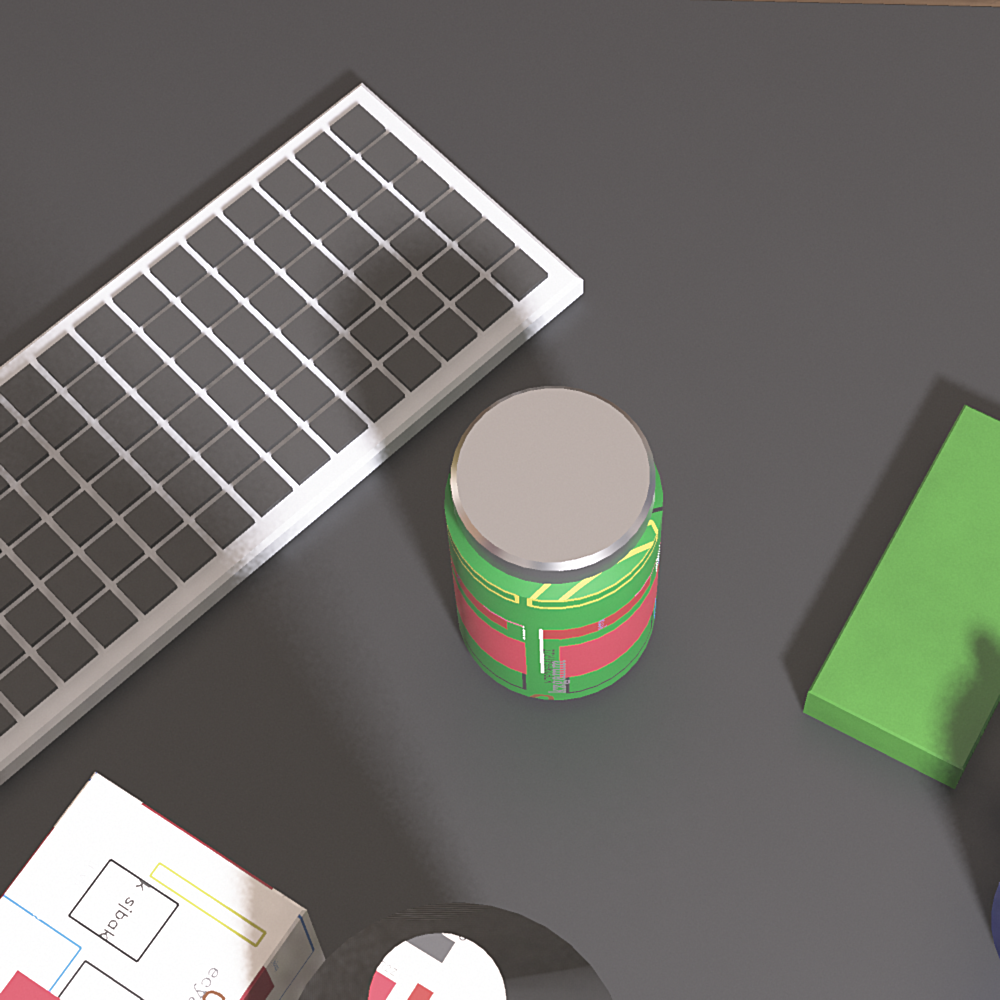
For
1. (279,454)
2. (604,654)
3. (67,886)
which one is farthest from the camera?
(279,454)

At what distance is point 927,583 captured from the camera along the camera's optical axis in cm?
88.1

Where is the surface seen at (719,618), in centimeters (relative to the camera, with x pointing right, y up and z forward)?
(8.2, -4.4, 90.2)

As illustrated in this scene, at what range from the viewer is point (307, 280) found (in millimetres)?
949

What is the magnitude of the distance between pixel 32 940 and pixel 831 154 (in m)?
0.504

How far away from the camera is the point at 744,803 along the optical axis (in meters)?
0.871

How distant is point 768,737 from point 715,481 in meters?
0.104

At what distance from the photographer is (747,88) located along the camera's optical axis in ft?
3.285

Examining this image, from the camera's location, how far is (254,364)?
3.064 ft

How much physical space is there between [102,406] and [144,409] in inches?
0.64

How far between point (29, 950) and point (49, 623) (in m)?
0.269

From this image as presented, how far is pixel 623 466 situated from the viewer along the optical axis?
0.797 metres

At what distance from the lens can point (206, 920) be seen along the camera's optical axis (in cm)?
63.7

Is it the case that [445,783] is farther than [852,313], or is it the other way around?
[852,313]

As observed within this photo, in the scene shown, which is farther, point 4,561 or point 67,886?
point 4,561

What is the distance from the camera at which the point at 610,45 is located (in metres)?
1.012

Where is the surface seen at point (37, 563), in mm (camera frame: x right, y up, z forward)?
(-172, -24, 901)
